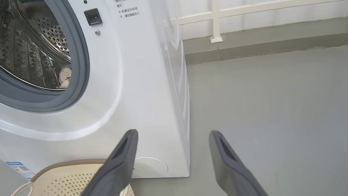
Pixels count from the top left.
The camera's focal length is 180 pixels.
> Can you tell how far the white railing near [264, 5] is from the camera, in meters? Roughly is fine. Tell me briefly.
The distance from the camera to the white railing near [264, 5] is 0.99 m.
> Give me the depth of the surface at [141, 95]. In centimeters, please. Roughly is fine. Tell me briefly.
From the viewpoint of this photo, the surface at [141, 95] is 33 cm away.
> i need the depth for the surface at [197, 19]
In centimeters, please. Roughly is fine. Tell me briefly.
The camera is separated from the surface at [197, 19] by 102 cm.
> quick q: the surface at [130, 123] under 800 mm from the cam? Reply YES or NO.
YES
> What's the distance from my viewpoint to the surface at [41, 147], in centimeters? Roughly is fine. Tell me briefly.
The camera is separated from the surface at [41, 147] by 46 cm.
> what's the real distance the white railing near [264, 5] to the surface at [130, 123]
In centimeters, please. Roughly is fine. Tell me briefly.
The straight-line distance between the white railing near [264, 5] and the surface at [130, 123] is 101 cm.
